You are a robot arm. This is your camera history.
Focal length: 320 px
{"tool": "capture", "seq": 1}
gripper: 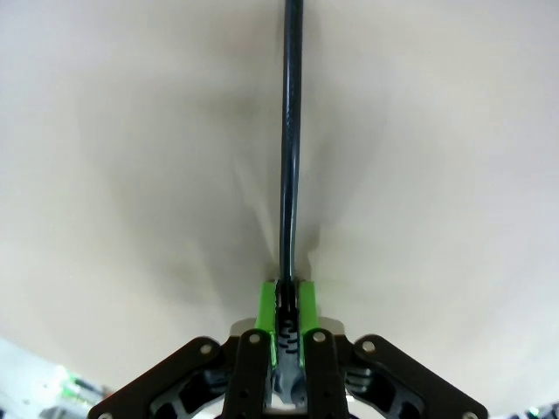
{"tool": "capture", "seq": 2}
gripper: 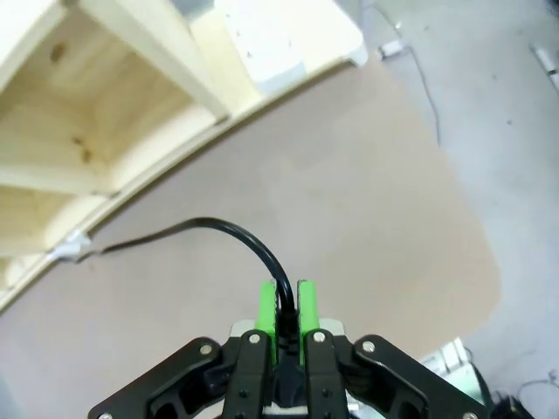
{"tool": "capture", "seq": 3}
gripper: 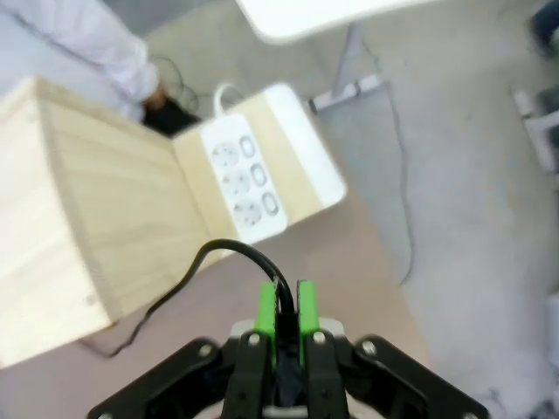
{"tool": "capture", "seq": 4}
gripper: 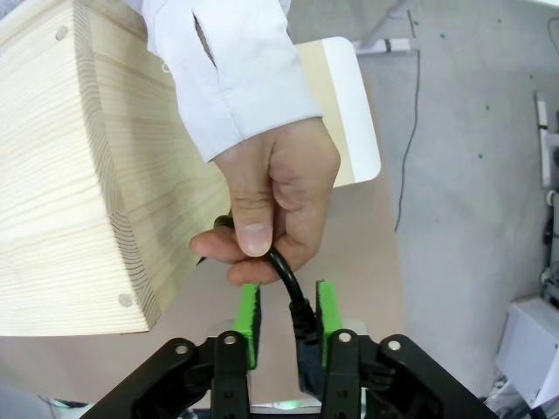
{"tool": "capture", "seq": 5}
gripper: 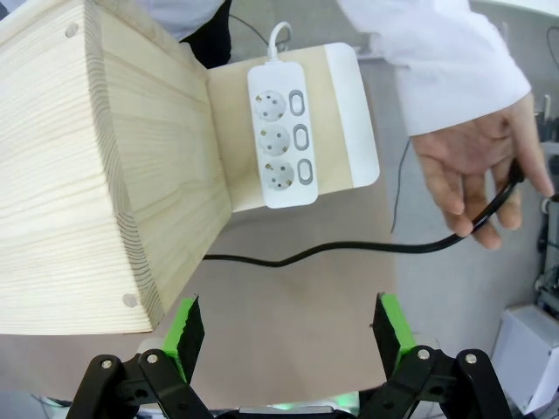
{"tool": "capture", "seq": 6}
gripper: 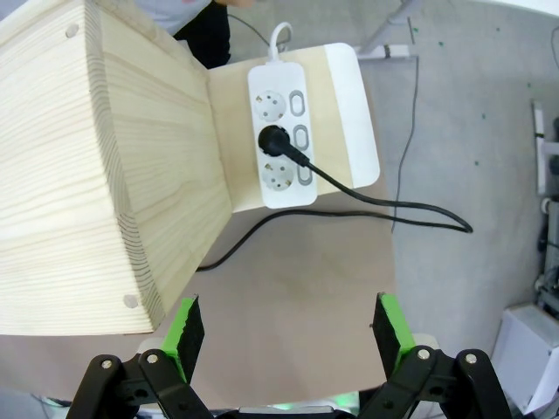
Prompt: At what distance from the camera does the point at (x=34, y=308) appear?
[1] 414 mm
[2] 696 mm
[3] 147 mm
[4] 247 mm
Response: 3

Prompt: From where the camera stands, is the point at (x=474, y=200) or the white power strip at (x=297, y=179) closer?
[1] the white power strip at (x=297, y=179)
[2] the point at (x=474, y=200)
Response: 1

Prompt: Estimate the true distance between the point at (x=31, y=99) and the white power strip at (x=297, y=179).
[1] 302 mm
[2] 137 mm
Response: 1

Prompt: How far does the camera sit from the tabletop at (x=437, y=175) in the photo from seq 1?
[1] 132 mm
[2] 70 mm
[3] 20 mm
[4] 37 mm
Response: 1

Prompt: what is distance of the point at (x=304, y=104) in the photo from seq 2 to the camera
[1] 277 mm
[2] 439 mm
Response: 2

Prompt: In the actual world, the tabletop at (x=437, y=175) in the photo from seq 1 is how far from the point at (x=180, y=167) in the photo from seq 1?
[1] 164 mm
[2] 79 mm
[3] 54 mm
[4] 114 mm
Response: 4

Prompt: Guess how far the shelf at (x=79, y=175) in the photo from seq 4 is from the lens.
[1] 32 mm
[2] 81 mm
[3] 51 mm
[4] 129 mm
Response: 4

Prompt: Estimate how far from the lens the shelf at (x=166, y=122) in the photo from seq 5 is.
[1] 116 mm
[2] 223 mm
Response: 2

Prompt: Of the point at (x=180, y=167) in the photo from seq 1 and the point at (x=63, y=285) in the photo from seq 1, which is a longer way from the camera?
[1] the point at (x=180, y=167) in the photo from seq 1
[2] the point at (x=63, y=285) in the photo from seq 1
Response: 2

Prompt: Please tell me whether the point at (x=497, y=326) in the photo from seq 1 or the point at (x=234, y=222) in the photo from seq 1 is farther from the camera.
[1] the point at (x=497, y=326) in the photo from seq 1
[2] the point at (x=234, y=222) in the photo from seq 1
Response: 1

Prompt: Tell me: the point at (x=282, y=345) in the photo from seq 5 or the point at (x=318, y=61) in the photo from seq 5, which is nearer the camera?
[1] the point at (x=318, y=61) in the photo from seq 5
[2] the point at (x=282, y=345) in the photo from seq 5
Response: 1

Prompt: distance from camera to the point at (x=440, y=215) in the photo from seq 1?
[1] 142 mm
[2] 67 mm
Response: 1

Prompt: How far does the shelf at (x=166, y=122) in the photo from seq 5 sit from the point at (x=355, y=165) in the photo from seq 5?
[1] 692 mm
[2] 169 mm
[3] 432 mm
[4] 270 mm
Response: 4

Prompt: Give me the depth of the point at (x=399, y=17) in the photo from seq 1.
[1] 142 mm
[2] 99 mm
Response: 2

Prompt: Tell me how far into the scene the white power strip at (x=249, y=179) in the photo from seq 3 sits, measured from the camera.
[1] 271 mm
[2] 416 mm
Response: 2

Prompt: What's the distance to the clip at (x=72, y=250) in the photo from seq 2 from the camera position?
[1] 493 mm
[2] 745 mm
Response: 1

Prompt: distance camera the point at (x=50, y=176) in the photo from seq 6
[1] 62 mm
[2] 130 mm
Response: 2

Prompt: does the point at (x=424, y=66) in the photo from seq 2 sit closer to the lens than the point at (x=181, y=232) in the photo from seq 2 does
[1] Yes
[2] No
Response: 2

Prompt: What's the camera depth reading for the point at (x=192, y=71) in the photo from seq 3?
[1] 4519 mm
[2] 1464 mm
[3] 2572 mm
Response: 2

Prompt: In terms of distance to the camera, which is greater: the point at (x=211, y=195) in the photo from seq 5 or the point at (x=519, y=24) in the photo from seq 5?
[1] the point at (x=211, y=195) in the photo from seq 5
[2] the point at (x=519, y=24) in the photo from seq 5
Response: 2

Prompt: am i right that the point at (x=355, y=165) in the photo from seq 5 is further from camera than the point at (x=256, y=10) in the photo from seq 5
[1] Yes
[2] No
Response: 2

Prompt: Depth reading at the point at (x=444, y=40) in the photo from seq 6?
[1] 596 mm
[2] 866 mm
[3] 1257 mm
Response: 3

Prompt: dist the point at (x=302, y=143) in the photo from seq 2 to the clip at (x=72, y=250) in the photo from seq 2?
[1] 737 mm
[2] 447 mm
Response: 2

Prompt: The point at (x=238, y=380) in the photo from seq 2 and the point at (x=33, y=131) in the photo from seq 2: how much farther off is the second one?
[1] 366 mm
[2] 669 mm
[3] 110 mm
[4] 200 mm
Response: 4

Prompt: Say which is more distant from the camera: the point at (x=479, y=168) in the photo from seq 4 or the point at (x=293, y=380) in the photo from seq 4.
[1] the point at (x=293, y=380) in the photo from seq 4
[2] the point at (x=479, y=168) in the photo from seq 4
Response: 2

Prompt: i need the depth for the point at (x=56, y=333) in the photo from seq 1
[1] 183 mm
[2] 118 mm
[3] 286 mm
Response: 1

